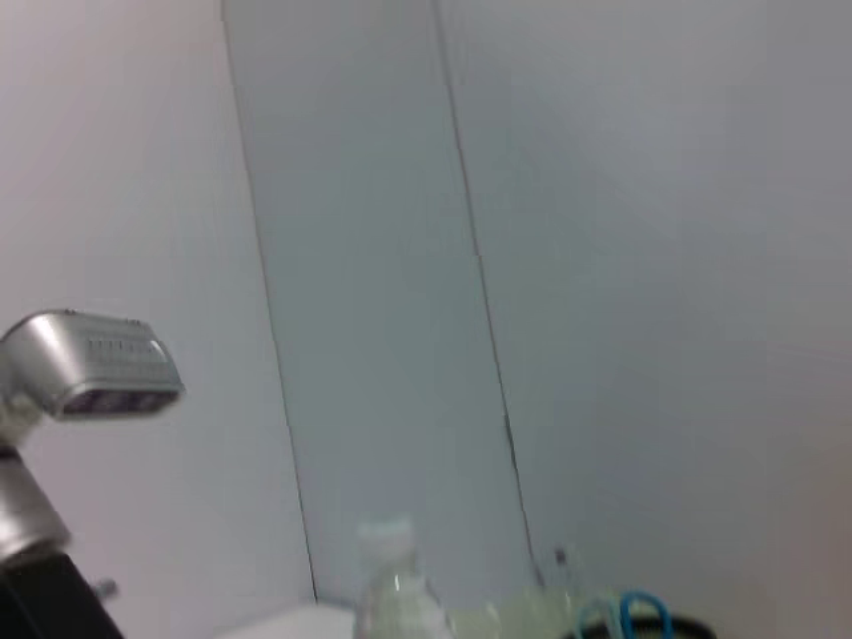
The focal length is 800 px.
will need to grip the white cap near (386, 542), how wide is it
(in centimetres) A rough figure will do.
Roughly 2 cm.
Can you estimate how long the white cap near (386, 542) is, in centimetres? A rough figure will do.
Looks like 3 cm.
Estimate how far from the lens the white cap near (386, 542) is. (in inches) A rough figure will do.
Looks like 17 in.
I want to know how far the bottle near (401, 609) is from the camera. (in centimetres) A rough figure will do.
Roughly 44 cm.
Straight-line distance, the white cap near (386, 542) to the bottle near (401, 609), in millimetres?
Approximately 36 mm.
